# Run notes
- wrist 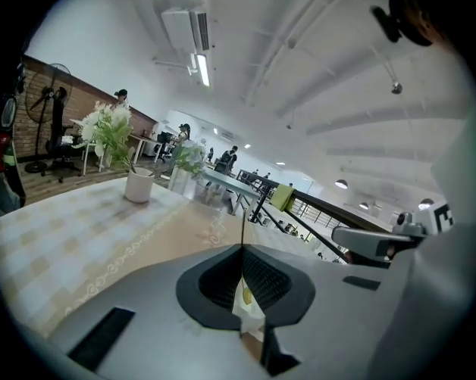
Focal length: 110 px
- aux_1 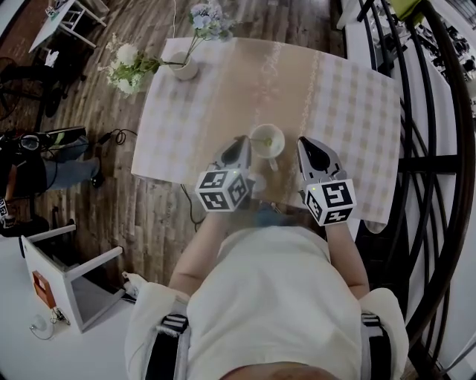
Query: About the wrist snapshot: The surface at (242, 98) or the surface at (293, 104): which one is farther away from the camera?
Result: the surface at (242, 98)
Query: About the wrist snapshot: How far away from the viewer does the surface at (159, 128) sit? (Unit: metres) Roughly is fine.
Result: roughly 2.5 m
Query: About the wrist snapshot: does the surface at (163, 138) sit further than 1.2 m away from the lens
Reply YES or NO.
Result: YES
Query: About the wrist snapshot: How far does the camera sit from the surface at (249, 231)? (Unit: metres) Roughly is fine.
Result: roughly 0.3 m
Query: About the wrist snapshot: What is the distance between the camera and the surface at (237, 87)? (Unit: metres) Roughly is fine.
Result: roughly 2.1 m
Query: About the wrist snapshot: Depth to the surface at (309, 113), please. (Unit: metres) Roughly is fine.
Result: roughly 2.0 m
